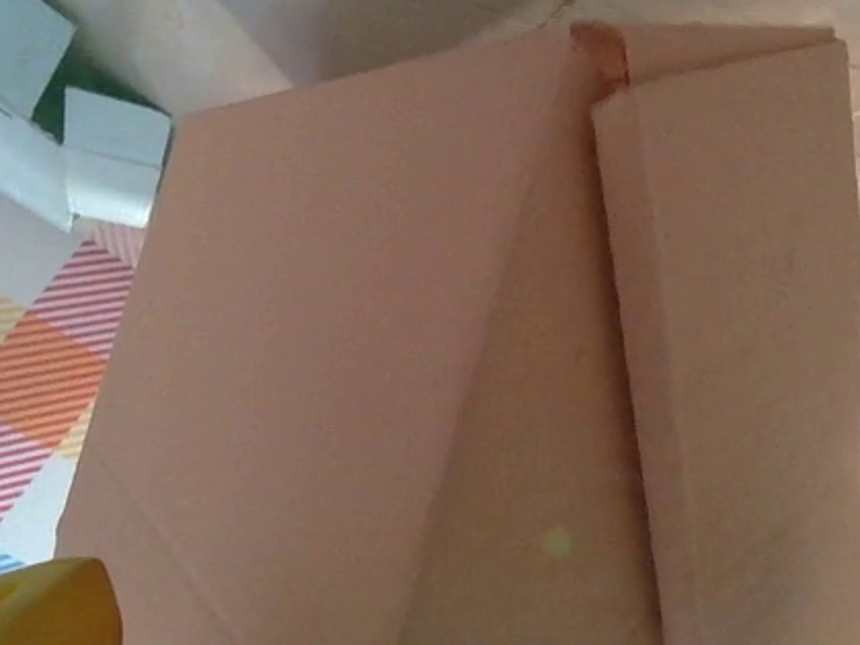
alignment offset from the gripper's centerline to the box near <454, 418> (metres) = left 0.00 and up 0.03
